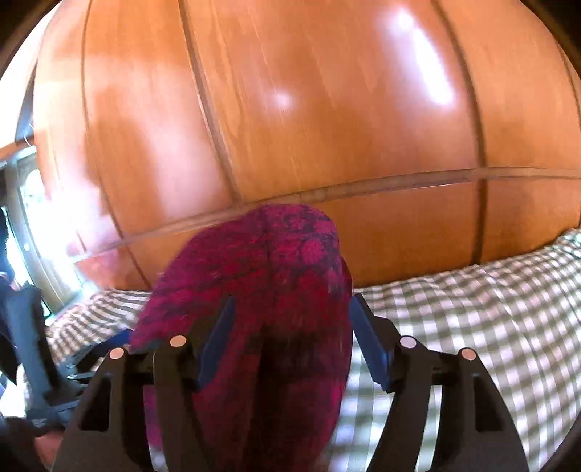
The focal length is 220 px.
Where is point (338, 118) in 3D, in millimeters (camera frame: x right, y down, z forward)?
(78, -199, 308)

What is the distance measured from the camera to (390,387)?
0.188 feet

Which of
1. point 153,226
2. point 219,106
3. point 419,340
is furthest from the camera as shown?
point 153,226

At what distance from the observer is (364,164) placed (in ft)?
1.090

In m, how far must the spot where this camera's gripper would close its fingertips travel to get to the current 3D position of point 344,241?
0.295

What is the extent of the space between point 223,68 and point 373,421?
1.718 ft

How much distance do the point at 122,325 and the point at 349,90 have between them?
0.618 meters

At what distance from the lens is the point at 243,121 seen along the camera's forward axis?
344 millimetres

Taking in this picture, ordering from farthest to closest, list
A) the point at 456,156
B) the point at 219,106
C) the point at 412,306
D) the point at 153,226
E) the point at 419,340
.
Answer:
1. the point at 153,226
2. the point at 219,106
3. the point at 456,156
4. the point at 412,306
5. the point at 419,340

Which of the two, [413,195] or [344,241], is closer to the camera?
[413,195]

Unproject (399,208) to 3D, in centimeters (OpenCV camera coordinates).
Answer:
(19.0, -6.3, 34.9)

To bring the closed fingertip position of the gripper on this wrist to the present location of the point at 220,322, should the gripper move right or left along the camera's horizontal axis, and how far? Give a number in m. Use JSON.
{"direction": "left", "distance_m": 0.030}

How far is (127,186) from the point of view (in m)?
0.477

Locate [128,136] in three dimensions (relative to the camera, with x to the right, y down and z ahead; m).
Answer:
(-0.393, -0.268, 0.403)

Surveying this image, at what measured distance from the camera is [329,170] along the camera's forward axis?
352 millimetres

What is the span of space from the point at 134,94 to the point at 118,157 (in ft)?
0.587

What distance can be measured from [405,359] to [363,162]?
329mm

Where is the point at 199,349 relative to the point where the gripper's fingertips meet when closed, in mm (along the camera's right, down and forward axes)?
(-32, 0, -60)

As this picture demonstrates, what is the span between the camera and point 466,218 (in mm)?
315

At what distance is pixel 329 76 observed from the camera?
275mm

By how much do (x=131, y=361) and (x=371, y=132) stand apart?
0.380 meters

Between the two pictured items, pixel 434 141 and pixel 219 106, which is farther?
pixel 219 106

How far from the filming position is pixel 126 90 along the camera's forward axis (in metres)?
0.337

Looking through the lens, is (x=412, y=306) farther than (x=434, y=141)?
No

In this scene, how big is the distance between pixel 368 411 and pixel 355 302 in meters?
0.125

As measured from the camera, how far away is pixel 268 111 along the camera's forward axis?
1.071 feet

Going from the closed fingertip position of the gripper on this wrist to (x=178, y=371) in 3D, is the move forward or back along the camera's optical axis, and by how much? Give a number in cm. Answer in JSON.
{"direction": "back", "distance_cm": 7.2}
